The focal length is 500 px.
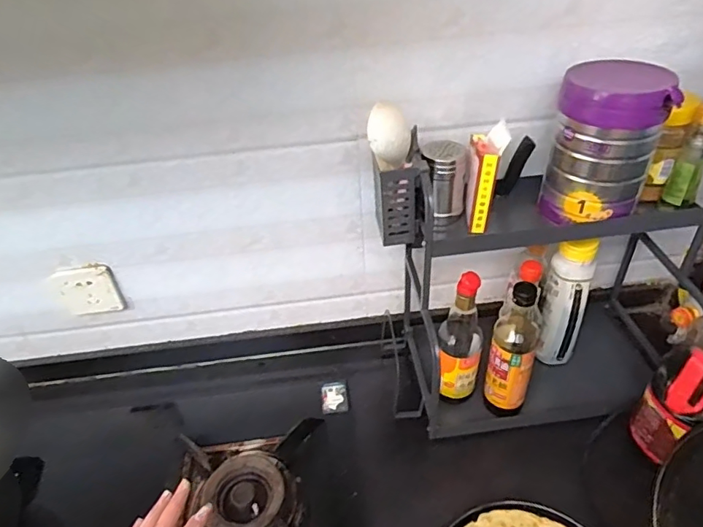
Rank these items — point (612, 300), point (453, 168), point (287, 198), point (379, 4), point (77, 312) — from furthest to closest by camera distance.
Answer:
point (612, 300) → point (77, 312) → point (287, 198) → point (453, 168) → point (379, 4)

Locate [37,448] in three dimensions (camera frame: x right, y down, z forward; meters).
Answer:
(-0.592, 0.349, 0.950)

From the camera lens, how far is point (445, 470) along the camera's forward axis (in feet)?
2.46

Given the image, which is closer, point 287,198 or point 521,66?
point 521,66

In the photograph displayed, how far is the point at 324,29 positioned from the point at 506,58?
24.8cm

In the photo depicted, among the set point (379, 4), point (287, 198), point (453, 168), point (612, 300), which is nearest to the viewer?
point (379, 4)

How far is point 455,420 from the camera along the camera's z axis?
0.82 metres

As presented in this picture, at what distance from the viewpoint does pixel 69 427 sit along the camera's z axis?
952 millimetres

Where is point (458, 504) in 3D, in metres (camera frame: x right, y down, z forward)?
(0.150, 0.339, 0.708)

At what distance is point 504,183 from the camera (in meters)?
0.76

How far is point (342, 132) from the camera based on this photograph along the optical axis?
2.335ft

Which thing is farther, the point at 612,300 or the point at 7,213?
the point at 612,300

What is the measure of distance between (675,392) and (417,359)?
0.39m

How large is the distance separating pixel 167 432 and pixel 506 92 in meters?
0.85

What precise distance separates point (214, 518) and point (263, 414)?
12.64 inches

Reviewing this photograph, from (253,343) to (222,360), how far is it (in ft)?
0.23

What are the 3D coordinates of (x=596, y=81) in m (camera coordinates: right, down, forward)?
(0.301, -0.223, 0.616)

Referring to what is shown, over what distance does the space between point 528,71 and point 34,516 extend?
39.18 inches

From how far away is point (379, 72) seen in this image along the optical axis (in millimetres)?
668

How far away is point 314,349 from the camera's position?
0.96 metres

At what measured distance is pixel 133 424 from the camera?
0.97 m

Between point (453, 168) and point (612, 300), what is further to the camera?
point (612, 300)

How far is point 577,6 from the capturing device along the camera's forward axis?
0.64m
